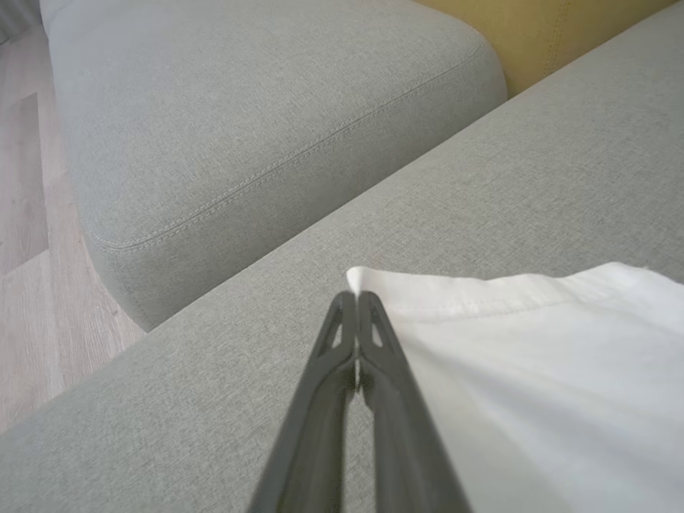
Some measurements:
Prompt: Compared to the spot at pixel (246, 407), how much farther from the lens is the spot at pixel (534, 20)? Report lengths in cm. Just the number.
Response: 24.1

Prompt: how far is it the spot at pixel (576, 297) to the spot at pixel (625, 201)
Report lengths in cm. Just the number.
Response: 8.3

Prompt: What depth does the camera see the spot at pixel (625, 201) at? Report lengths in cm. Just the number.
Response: 19.7

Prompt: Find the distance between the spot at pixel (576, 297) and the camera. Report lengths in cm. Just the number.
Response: 16.4

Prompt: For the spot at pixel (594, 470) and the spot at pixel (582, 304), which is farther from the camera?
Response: spot at pixel (582, 304)

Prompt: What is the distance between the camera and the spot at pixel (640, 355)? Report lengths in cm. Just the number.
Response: 14.6

